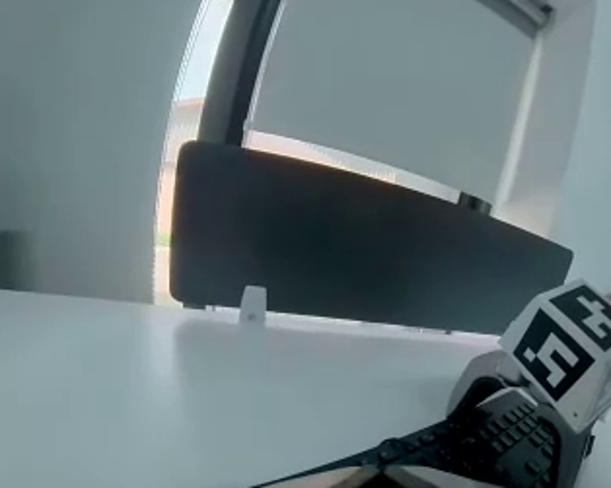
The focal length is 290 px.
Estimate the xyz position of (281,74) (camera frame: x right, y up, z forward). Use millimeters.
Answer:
(-64, 376, 657)

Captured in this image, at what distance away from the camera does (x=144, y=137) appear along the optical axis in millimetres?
586

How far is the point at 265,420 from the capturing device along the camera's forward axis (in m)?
0.24

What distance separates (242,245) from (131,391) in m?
0.24

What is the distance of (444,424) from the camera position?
0.22 meters

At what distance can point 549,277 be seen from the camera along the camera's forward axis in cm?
51.2

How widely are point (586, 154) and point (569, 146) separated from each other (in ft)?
0.25

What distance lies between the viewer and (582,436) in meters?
0.12

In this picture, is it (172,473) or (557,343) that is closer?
(557,343)

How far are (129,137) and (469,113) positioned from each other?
793 millimetres

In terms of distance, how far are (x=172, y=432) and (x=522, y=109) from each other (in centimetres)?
107.3

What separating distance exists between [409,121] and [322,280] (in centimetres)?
49.2

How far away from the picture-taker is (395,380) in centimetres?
33.7

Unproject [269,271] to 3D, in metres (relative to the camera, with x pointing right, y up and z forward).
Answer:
(-0.055, -0.040, 0.453)

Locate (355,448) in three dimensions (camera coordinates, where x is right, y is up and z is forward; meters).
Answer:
(0.037, -0.179, 0.216)

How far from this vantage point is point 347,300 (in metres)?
0.47

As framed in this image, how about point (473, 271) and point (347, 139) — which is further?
point (347, 139)

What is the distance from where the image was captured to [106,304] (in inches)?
17.53

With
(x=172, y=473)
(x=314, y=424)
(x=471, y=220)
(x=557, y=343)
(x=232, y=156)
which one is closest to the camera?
(x=557, y=343)

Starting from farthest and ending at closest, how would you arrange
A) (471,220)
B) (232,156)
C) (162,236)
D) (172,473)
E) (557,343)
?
1. (162,236)
2. (471,220)
3. (232,156)
4. (172,473)
5. (557,343)

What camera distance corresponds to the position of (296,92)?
66.7cm

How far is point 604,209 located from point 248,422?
1019 mm

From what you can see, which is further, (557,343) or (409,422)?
(409,422)
